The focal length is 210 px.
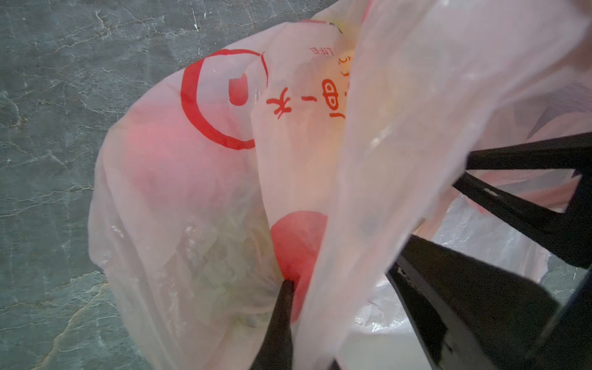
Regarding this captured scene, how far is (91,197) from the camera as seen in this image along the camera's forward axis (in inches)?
6.21

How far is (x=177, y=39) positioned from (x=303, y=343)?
220mm

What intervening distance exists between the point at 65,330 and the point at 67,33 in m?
0.21

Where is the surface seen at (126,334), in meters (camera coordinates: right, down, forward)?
(-0.125, 0.110, 0.154)

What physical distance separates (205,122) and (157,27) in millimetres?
105

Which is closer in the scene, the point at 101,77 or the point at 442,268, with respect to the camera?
the point at 442,268

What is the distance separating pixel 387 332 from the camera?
176 mm

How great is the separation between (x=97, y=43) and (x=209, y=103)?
0.378 feet

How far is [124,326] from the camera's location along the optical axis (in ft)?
0.50

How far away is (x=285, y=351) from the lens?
0.201ft

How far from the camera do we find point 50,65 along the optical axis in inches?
6.31

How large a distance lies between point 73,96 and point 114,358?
0.614ft

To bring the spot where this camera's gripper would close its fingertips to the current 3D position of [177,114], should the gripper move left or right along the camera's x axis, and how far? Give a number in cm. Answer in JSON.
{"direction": "left", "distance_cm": 7.9}

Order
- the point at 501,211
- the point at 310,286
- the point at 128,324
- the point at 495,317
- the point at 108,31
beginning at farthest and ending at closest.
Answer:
the point at 108,31 > the point at 128,324 > the point at 501,211 > the point at 310,286 > the point at 495,317

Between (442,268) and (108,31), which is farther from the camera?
(108,31)

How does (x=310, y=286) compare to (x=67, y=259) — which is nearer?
(x=310, y=286)

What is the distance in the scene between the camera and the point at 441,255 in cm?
7.2

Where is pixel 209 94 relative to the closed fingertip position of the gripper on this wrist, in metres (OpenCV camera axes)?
(-0.060, -0.104, 0.052)

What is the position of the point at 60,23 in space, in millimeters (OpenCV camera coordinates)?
(-187, -112, 164)

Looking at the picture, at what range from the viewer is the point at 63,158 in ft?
0.51

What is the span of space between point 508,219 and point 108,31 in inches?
12.24

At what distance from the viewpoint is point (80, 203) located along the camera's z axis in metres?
0.16

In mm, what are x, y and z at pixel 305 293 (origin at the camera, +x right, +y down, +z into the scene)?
(4, 47, 89)

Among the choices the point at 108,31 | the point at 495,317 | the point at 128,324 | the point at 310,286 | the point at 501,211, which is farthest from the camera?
the point at 108,31

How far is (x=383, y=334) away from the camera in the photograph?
0.18 meters

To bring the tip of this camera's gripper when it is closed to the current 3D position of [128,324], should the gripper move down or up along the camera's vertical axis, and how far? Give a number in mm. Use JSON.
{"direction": "down", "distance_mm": 50}

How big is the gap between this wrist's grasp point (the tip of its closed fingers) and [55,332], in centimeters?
18.6
